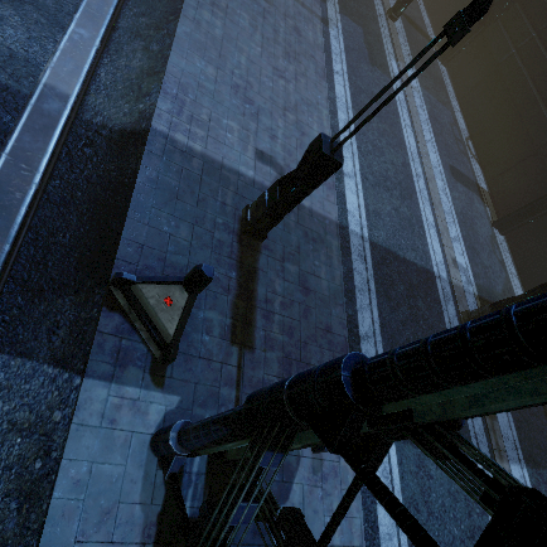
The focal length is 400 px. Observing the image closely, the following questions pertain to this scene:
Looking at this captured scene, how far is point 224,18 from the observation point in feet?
37.6

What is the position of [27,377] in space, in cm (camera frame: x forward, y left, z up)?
(549, 346, -146)

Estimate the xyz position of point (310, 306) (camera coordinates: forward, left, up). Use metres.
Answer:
(8.40, -0.76, -0.70)

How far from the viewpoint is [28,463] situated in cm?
488

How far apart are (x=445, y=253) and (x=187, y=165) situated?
29.6ft

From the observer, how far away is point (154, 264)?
6.62m

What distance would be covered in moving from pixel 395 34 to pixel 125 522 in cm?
2302

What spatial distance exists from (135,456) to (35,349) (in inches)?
85.1

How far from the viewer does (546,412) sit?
12.6 metres

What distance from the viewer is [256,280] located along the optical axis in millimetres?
7820

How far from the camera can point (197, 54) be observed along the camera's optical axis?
991 cm

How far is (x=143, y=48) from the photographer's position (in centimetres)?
993

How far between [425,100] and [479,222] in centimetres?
660

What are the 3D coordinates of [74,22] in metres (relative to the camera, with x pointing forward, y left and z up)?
(8.45, 4.18, 5.27)

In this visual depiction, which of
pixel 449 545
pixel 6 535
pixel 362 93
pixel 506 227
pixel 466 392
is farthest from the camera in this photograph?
pixel 506 227

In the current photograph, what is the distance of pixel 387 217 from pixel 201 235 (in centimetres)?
658

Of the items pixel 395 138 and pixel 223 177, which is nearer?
pixel 223 177

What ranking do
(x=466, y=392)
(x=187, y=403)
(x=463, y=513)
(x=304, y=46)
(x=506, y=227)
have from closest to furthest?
(x=466, y=392), (x=187, y=403), (x=463, y=513), (x=304, y=46), (x=506, y=227)

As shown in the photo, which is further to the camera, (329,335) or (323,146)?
(329,335)

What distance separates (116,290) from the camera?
5.98 metres

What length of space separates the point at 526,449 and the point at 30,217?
1298 centimetres

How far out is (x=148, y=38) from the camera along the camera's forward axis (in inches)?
401

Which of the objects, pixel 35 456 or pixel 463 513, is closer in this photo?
pixel 35 456
